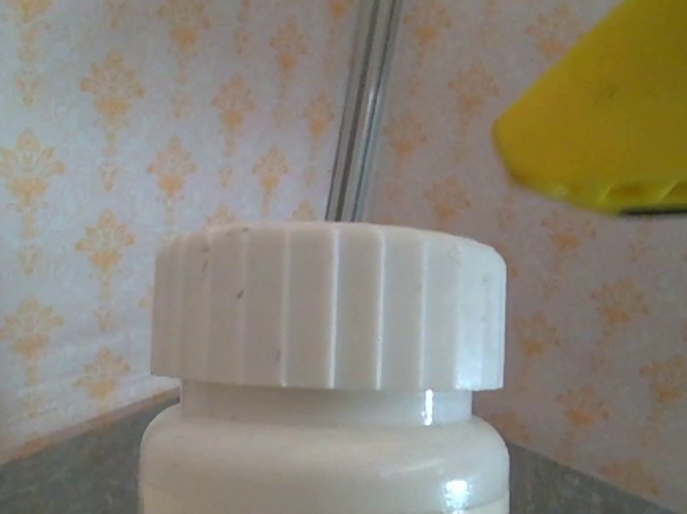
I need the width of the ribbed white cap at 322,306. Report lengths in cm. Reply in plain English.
The estimated width of the ribbed white cap at 322,306 is 1.5cm.

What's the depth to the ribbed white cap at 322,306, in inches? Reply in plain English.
The z-distance from the camera to the ribbed white cap at 322,306 is 2.2in.

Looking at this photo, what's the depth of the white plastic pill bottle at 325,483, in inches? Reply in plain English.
The white plastic pill bottle at 325,483 is at a depth of 2.1in.

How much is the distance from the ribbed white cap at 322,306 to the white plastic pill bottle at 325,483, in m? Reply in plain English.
The ribbed white cap at 322,306 and the white plastic pill bottle at 325,483 sit about 0.016m from each other.

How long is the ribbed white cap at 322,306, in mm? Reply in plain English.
Based on the photo, the length of the ribbed white cap at 322,306 is estimated at 37mm.

